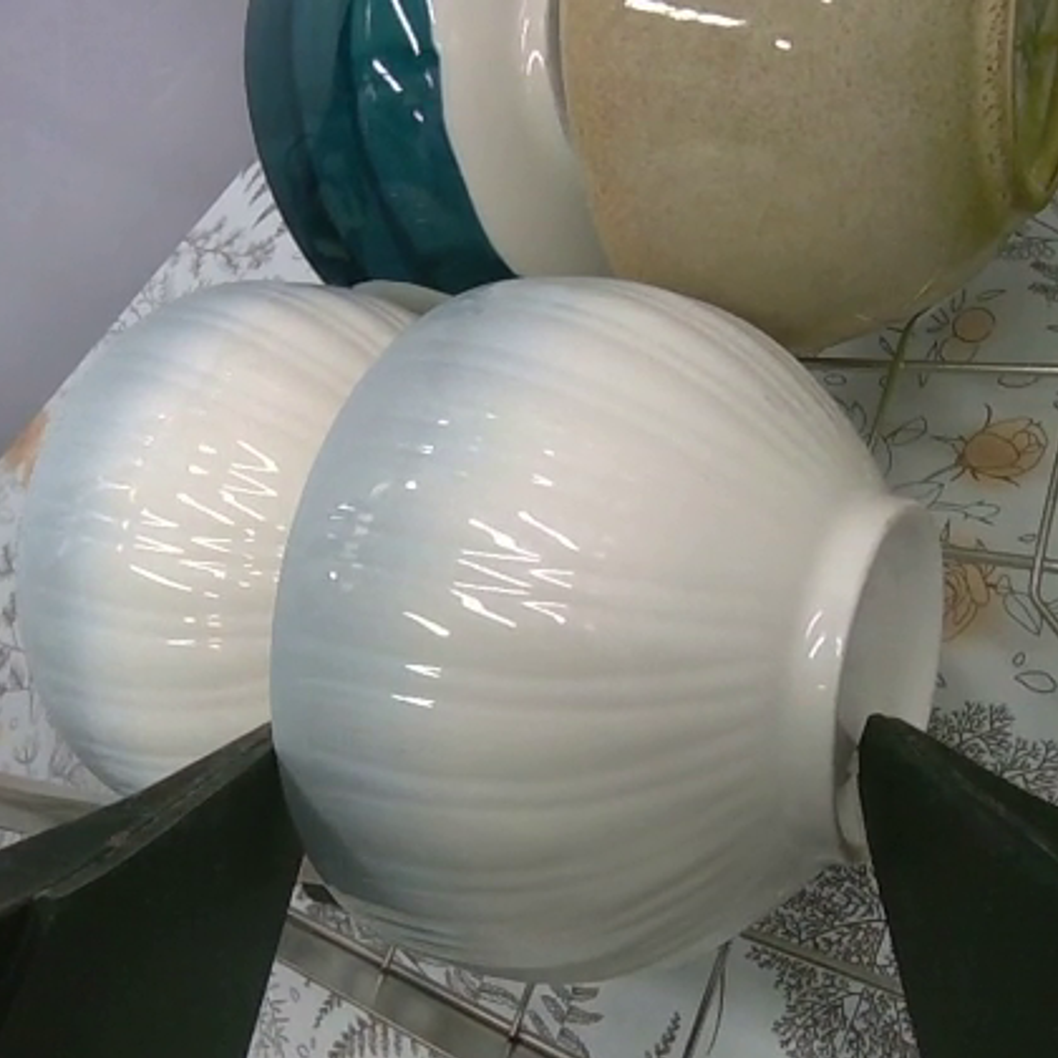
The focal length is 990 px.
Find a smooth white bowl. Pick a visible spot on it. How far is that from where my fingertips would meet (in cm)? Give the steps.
Where the fingertips would meet: pixel (586, 743), depth ≈ 14.9 cm
Smooth white bowl: pixel (608, 580), depth ≈ 11.8 cm
Forward = object depth - fingertip depth = 11.8 - 14.9 = -3.1 cm
Right of the fingertips ≈ 0.3 cm
Down from the fingertips ≈ -2.3 cm
Total distance = sqrt(forward^2 + right^2 + down^2) = sqrt((-3.1)^2 + 0.3^2 + (-2.3)^2) = 3.9 cm
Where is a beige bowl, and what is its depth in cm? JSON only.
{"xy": [809, 164], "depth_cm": 15.8}
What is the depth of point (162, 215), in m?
0.525
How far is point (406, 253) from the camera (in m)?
0.210
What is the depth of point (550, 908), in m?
0.127
